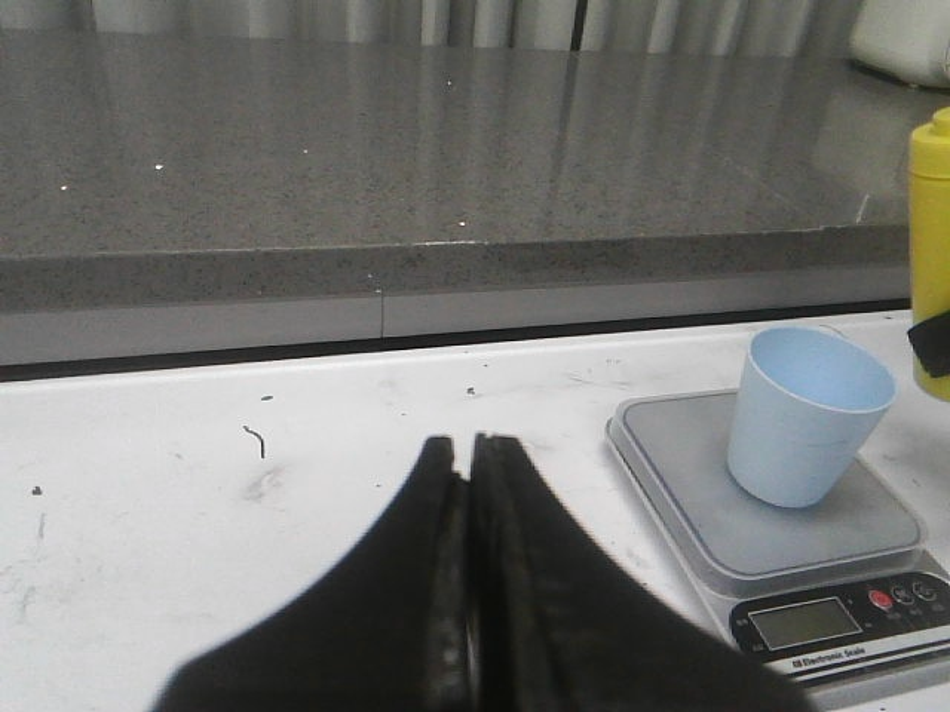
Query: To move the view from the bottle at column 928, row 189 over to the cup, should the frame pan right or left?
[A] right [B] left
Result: B
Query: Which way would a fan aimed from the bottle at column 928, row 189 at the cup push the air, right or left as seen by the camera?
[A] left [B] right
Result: A
